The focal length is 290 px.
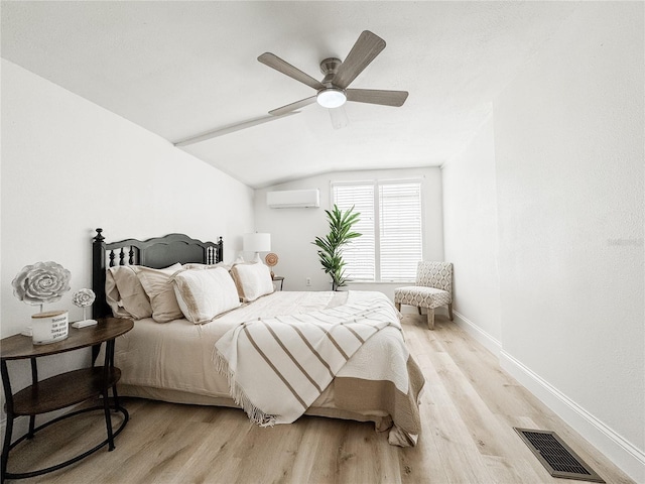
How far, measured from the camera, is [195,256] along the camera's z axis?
11.2ft

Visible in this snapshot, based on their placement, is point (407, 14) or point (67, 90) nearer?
point (407, 14)

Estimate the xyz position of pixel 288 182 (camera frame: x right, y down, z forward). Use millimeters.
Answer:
(-617, -1095, 5301)

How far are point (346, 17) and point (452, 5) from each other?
60 centimetres

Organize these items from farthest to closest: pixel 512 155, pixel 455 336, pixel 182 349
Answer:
pixel 455 336
pixel 512 155
pixel 182 349

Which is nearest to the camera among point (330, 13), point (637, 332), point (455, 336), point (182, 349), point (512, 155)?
point (637, 332)

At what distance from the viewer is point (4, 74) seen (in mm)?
1708

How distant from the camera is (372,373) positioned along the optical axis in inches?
70.7

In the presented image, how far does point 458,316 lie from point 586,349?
8.55 feet

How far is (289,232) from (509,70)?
12.4ft

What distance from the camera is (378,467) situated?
59.1 inches

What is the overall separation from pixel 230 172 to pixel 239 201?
55cm

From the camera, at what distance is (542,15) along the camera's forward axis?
5.79ft

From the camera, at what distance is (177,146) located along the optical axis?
3.19m

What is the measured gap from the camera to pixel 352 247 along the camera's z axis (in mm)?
5164

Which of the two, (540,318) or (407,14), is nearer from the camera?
(407,14)

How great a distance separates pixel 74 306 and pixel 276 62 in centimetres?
219

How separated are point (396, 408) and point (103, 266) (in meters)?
2.34

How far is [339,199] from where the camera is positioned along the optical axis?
521cm

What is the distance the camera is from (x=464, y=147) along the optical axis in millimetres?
3916

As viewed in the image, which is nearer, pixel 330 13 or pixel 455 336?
pixel 330 13

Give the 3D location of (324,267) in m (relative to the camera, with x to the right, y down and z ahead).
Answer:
(0.03, 0.45, 5.11)

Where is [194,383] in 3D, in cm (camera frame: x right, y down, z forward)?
(-89, 98, 200)
